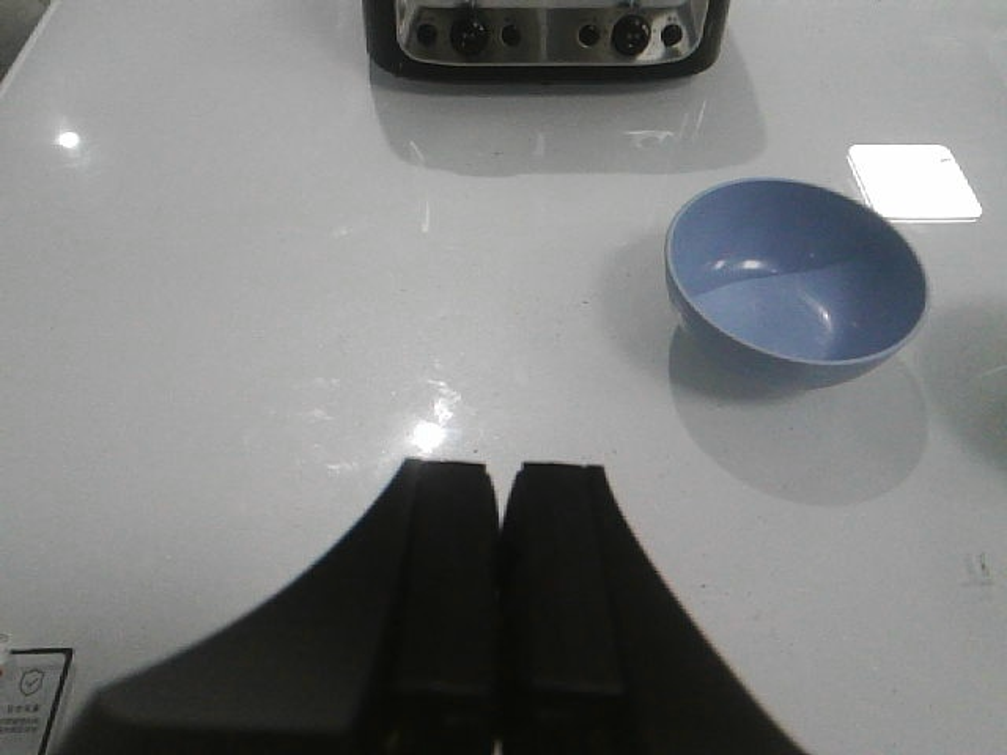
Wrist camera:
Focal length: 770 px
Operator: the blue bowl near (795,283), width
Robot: 13.3 cm.
